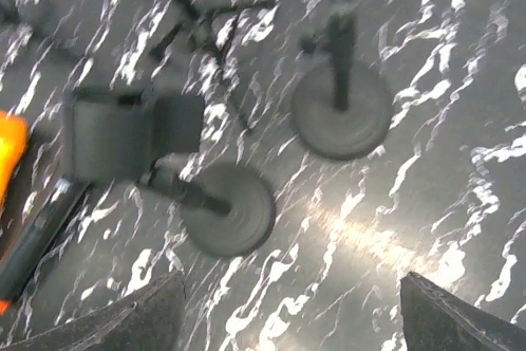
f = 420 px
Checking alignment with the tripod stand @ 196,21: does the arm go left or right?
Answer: Should be left.
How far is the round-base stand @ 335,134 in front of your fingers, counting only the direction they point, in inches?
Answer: 11.4 in more.
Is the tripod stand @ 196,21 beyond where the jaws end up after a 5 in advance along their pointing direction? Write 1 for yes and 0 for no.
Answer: 1
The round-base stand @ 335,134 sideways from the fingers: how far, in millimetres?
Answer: For the round-base stand @ 335,134: 45 mm right.
